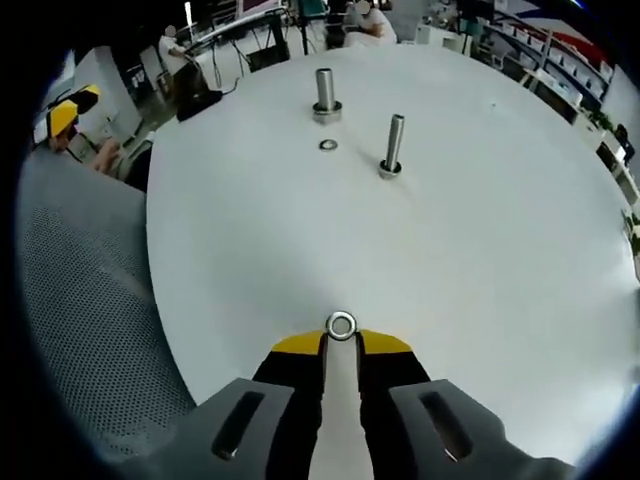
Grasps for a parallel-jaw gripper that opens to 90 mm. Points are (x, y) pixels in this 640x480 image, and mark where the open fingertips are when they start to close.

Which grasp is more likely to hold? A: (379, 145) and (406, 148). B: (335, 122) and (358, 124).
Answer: A

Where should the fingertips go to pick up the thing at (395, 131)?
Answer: [[373, 146], [412, 152]]

